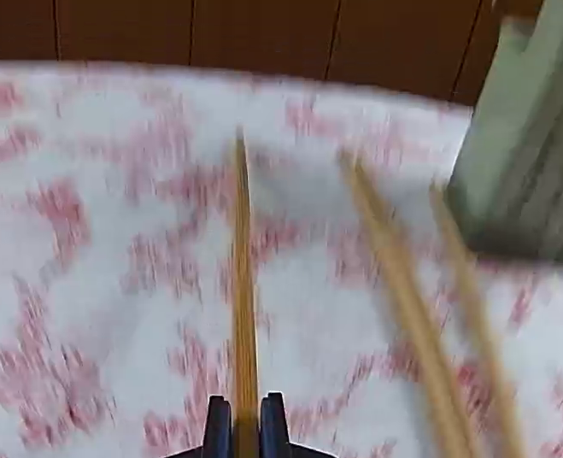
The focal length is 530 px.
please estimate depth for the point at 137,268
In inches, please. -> 8.4in
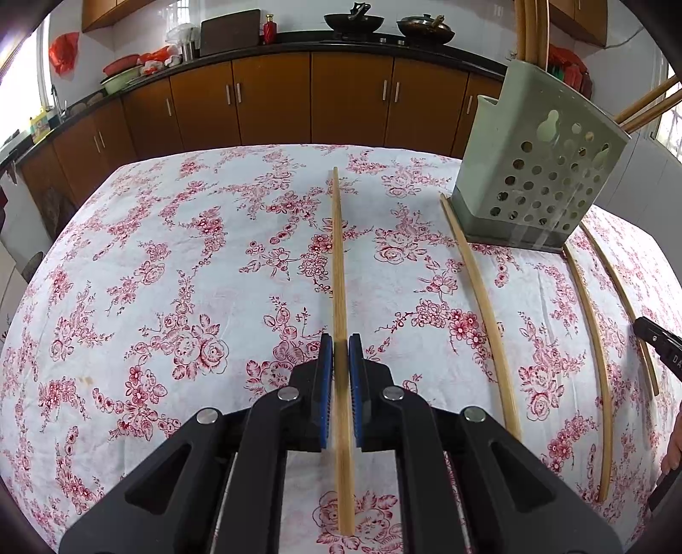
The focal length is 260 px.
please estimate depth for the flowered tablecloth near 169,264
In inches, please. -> 6.2in
